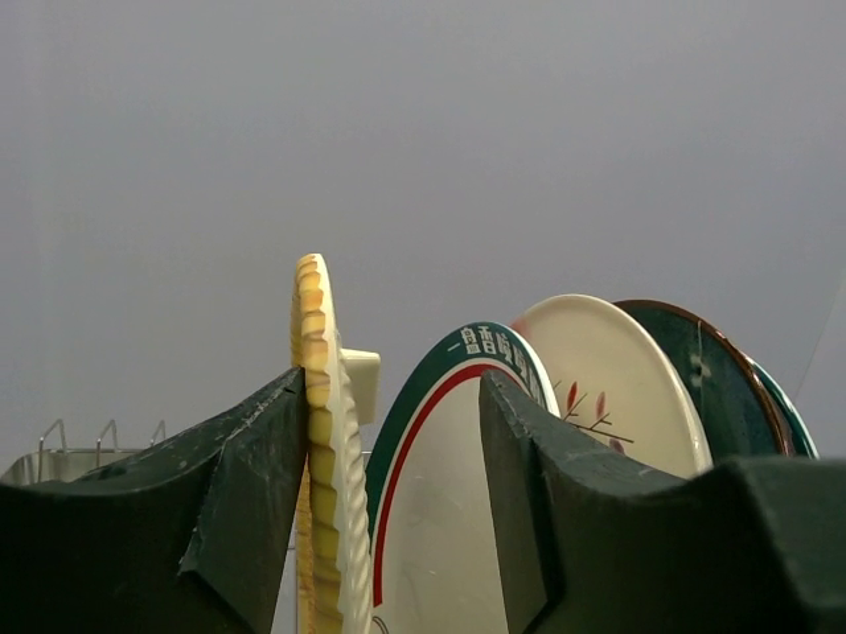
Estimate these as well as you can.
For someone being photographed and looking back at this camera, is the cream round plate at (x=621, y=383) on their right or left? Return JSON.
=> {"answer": "left"}
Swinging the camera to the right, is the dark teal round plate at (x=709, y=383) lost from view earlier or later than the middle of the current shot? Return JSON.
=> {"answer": "later"}
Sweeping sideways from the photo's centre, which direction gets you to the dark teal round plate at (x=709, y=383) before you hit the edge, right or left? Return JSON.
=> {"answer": "right"}
